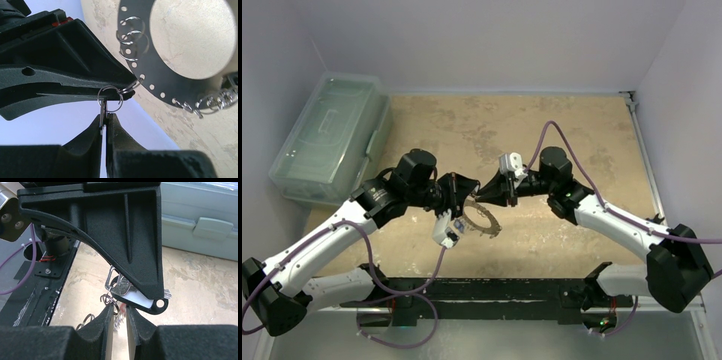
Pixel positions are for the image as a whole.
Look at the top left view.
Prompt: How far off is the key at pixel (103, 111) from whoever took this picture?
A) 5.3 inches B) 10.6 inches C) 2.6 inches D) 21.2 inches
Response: A

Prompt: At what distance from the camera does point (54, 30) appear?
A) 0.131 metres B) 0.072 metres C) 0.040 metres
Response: A

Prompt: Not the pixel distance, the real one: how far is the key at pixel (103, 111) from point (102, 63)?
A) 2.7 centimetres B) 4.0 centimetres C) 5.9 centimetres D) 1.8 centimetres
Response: B

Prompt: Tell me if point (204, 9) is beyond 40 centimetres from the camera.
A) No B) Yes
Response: A

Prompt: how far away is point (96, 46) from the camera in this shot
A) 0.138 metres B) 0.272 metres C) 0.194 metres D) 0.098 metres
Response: A

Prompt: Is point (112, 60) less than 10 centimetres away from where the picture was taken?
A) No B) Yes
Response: A

